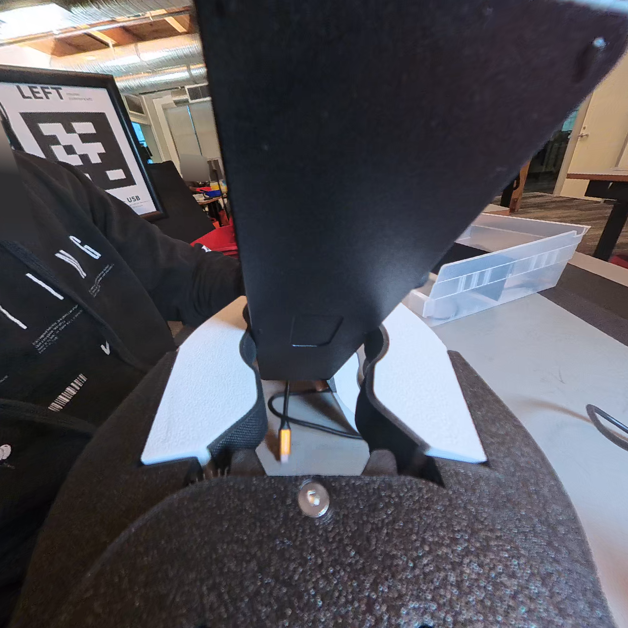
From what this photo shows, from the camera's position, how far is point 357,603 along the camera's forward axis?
0.038 meters

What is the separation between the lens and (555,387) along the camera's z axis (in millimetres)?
276

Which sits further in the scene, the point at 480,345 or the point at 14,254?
the point at 480,345

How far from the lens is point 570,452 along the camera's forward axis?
0.716ft

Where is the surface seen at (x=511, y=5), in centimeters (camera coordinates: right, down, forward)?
(2.3, -3.6, 3.1)

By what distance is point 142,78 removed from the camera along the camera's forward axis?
4.881 meters

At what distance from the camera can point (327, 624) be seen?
37 millimetres

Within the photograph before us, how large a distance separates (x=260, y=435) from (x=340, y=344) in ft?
0.162

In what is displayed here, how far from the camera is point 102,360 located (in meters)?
0.281

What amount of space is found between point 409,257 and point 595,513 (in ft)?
0.835

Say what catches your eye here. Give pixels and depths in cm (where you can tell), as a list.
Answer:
- large black hub (357, 153): 4.5 cm
- clear plastic bin (503, 271)
- black sweatshirt (85, 288): 29.2 cm
- orange plug (285, 442): 23.7 cm

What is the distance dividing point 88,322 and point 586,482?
1.538 feet

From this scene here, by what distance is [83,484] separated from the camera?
0.055m

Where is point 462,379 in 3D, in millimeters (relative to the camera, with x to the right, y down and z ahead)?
(45, 20, 80)

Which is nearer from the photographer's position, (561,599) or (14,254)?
(561,599)

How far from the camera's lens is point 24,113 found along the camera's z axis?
50.5 cm

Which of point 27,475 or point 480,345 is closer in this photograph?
point 27,475

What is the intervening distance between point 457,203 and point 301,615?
74mm
